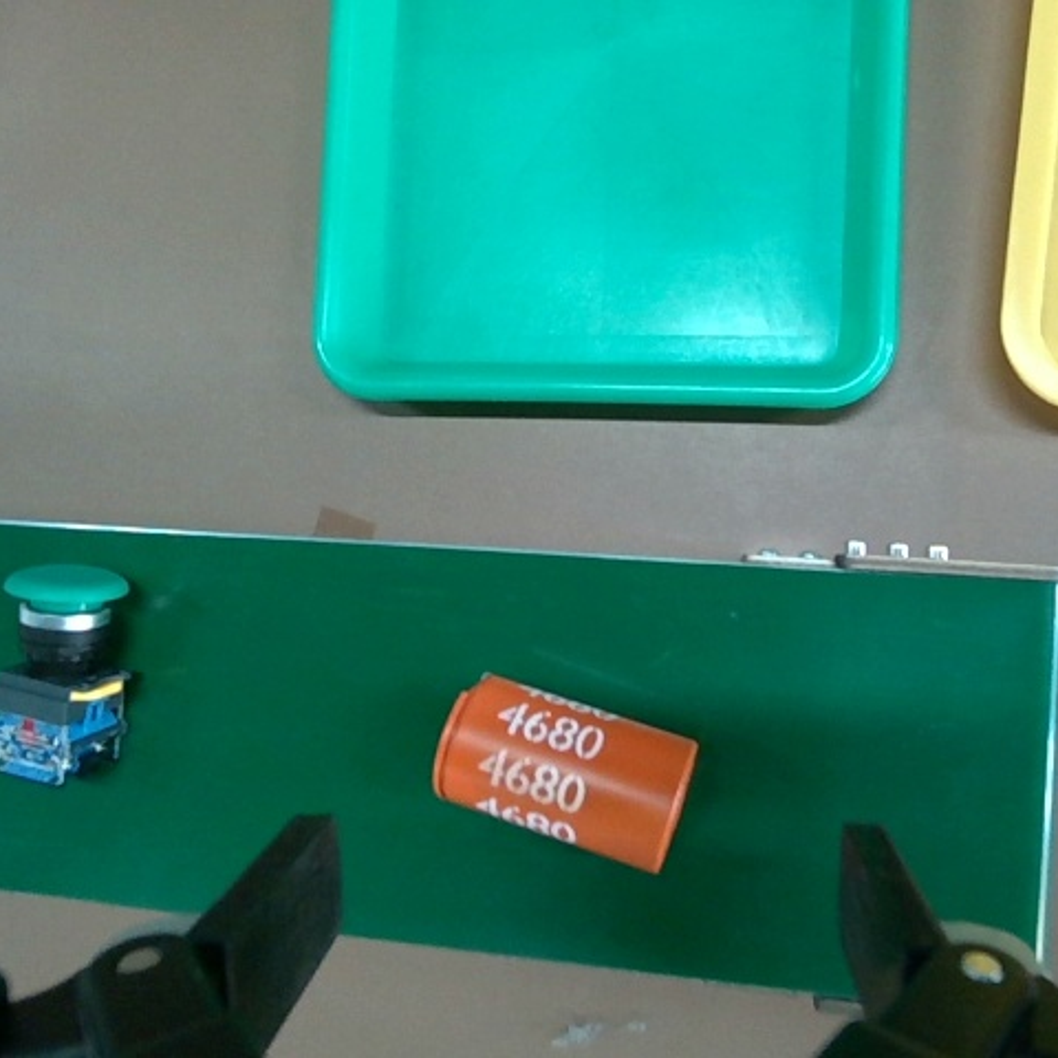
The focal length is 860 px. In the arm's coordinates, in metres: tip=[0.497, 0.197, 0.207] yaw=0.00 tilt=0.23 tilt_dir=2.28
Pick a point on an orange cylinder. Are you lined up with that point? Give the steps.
Orange cylinder: at (587, 776)
Spot straight below the gripper: (650, 765)
Offset right in the picture: about -0.017 m
Offset up in the picture: about -0.003 m
Picture right, in the arm's axes = (cos(yaw), sin(yaw)) = (cos(0.00), sin(0.00)) = (1.000, 0.000)
Picture up, in the arm's axes = (-sin(yaw), cos(yaw)) = (0.000, 1.000)
Move = offset right * picture right + offset up * picture up = -0.017 * (1.000, 0.000) + (-0.003) * (0.000, 1.000) = (-0.017, -0.003) m
Target = tip + move = (0.497, 0.197) + (-0.017, -0.003) = (0.480, 0.194) m
Distance to move = sqrt((-0.017)^2 + (-0.003)^2) = 0.017 m
Lined up (within 0.02 m)? 0.017 < 0.02, so yes
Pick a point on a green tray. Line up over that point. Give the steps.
Green tray: at (596, 199)
Spot straight below the gripper: (650, 765)
Offset right in the picture: about -0.042 m
Offset up in the picture: about 0.223 m
Picture right, in the arm's axes = (cos(yaw), sin(yaw)) = (cos(0.00), sin(0.00)) = (1.000, 0.000)
Picture up, in the arm's axes = (-sin(yaw), cos(yaw)) = (0.000, 1.000)
Move = offset right * picture right + offset up * picture up = -0.042 * (1.000, 0.000) + 0.223 * (0.000, 1.000) = (-0.042, 0.223) m
Target = tip + move = (0.497, 0.197) + (-0.042, 0.223) = (0.455, 0.420) m
Distance to move = sqrt((-0.042)^2 + 0.223^2) = 0.227 m
Already lined up (within 0.02 m)? 0.227 >= 0.02, so no
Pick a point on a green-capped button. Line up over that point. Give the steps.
Green-capped button: at (54, 589)
Spot straight below the gripper: (650, 765)
Offset right in the picture: about -0.240 m
Offset up in the picture: about 0.049 m
Picture right, in the arm's axes = (cos(yaw), sin(yaw)) = (cos(0.00), sin(0.00)) = (1.000, 0.000)
Picture up, in the arm's axes = (-sin(yaw), cos(yaw)) = (0.000, 1.000)
Move = offset right * picture right + offset up * picture up = -0.240 * (1.000, 0.000) + 0.049 * (0.000, 1.000) = (-0.240, 0.049) m
Target = tip + move = (0.497, 0.197) + (-0.240, 0.049) = (0.257, 0.246) m
Distance to move = sqrt((-0.240)^2 + 0.049^2) = 0.245 m
Already lined up (within 0.02 m)? 0.245 >= 0.02, so no
